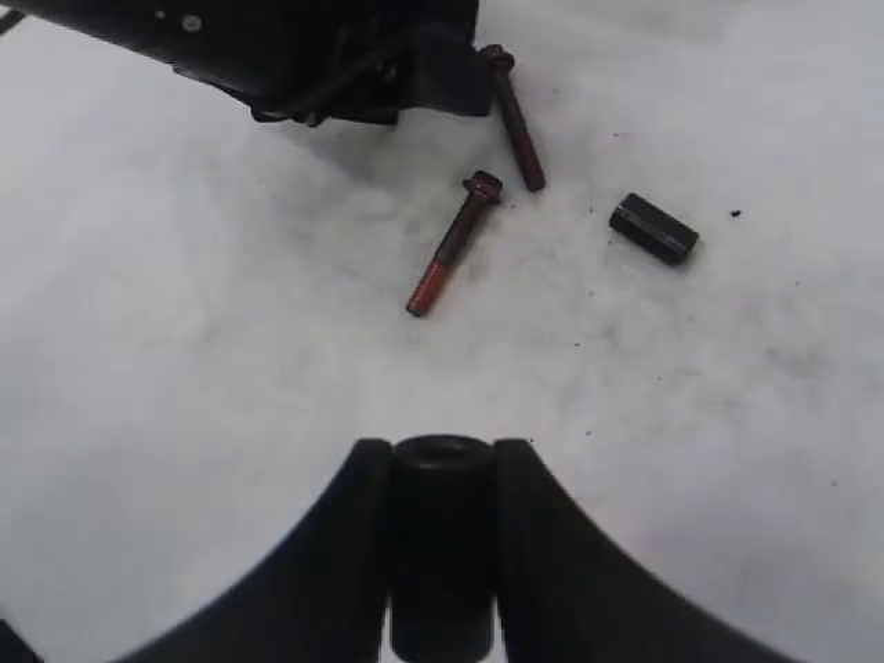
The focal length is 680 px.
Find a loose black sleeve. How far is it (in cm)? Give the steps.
Position in the image: (654, 229)
Endpoints: (615, 207), (690, 254)
Size in the image = √((690 - 615)² + (254 - 207)²) = 89 px
Actual size ≈ 3.6 cm
Distance from the camera = focal length × actual size / size in the image = 680 × 3.6 / 89 = 27.5 cm
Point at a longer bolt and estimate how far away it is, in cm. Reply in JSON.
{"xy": [448, 242], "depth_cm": 31.0}
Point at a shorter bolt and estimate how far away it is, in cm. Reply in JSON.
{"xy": [514, 119], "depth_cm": 31.9}
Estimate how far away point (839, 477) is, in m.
0.260
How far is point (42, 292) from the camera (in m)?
0.366
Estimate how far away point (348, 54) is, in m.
0.240
